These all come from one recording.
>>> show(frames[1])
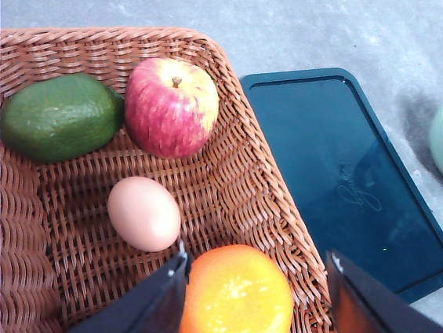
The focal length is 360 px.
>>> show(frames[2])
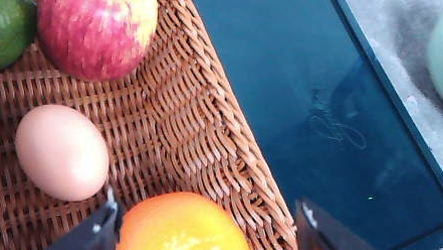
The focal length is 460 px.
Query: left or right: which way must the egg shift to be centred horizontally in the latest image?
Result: Right.
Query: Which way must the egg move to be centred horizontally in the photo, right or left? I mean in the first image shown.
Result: Right.
